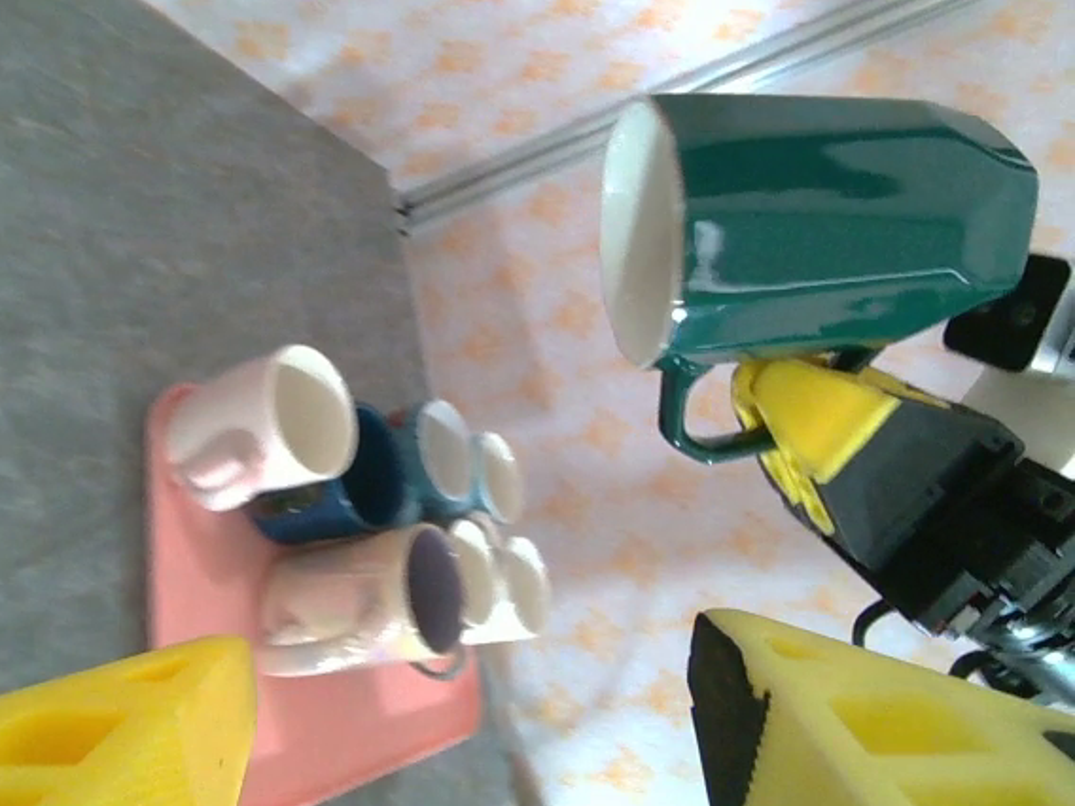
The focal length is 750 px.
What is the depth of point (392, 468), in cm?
55.0
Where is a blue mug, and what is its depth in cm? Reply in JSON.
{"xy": [379, 490], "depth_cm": 54.7}
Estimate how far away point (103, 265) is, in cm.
46.4
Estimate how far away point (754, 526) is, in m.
0.754
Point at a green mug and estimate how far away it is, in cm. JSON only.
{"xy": [775, 226], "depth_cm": 19.4}
